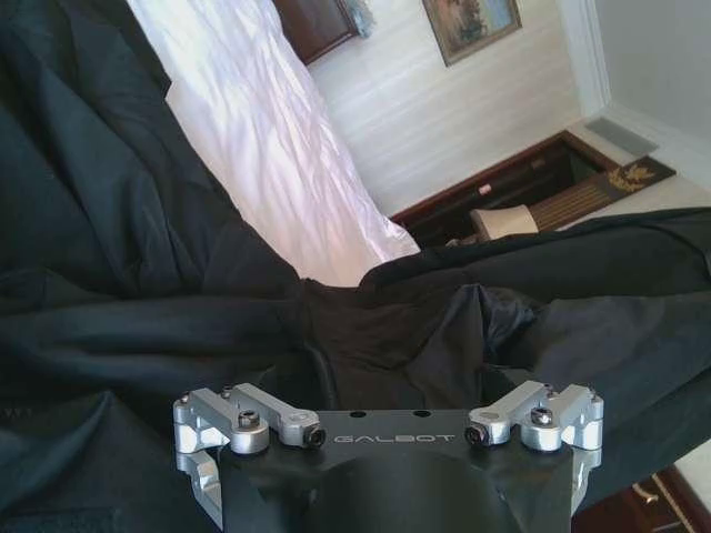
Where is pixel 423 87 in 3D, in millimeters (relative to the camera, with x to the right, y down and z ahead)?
(534, -1492, 3506)

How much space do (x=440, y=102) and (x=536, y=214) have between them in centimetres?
124.3

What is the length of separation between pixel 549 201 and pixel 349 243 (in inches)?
103.91

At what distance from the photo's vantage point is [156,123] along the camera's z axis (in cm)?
28.5

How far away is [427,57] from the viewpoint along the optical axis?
3.377 m

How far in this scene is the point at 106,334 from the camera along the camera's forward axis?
197 mm

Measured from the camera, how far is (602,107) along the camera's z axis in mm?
3673

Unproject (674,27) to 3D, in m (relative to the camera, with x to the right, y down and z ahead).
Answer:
(1.870, -1.447, 2.562)

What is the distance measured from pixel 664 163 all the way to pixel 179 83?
3.307 metres

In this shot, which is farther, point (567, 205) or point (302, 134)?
point (567, 205)

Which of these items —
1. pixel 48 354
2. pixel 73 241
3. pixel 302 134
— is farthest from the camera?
pixel 302 134

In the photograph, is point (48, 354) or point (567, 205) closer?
point (48, 354)

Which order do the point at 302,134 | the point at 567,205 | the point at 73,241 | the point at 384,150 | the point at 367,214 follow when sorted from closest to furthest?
1. the point at 73,241
2. the point at 302,134
3. the point at 367,214
4. the point at 567,205
5. the point at 384,150

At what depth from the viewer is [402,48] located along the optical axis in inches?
130.94

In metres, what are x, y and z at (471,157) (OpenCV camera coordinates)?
(1.013, -1.026, 3.877)

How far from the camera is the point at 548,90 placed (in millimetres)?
3596

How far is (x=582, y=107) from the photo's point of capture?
12.129 feet

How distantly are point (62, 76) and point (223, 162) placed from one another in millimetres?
281

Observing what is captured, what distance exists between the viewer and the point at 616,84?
345.7 centimetres

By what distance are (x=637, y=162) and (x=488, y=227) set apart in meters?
1.242

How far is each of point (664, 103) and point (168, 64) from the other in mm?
3525

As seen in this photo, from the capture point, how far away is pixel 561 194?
312.8 centimetres

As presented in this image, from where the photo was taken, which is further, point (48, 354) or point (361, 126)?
point (361, 126)
